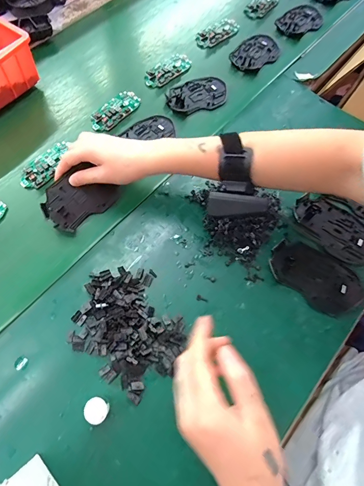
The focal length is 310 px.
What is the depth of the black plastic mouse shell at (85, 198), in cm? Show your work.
Endpoints: (60, 231), (116, 185)
Real size ≈ 10.4 cm
Apparent size = sqrt((116 - 60)^2 + (231 - 185)^2) = 72 px
Depth = focal length * real size / apparent size = 310 * 10.4 / 72 = 44.8 cm
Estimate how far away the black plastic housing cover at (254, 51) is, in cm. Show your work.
Endpoints: (232, 65), (276, 42)
Real size ≈ 9.5 cm
Apparent size = sqrt((276 - 232)^2 + (65 - 42)^2) = 50 px
Depth = focal length * real size / apparent size = 310 * 9.5 / 50 = 58.9 cm
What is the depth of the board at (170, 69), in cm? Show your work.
Endpoints: (145, 84), (188, 57)
Real size ≈ 9.3 cm
Apparent size = sqrt((188 - 145)^2 + (84 - 57)^2) = 51 px
Depth = focal length * real size / apparent size = 310 * 9.3 / 51 = 56.5 cm
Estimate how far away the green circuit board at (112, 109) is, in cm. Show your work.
Endpoints: (93, 129), (135, 94)
Real size ≈ 9.4 cm
Apparent size = sqrt((135 - 93)^2 + (129 - 94)^2) = 55 px
Depth = focal length * real size / apparent size = 310 * 9.4 / 55 = 53.0 cm
